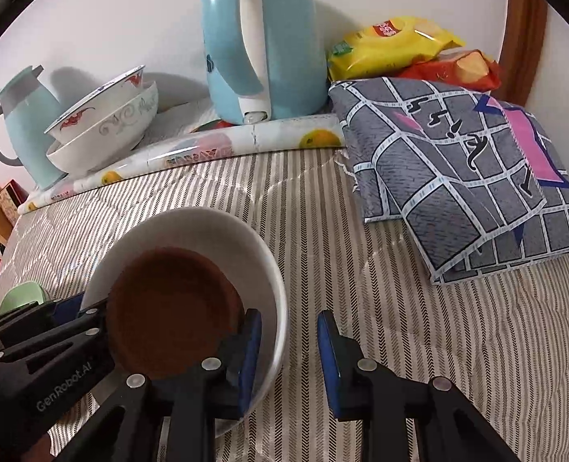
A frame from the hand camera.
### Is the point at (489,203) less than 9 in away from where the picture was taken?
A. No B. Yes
B.

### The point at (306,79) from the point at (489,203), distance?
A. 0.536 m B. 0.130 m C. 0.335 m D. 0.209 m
D.

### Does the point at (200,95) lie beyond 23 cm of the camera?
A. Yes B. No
A.

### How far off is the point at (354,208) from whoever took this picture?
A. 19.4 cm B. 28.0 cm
A.

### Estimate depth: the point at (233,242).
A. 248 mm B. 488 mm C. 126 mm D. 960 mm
C.

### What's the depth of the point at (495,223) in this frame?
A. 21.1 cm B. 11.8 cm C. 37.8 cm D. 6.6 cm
B.

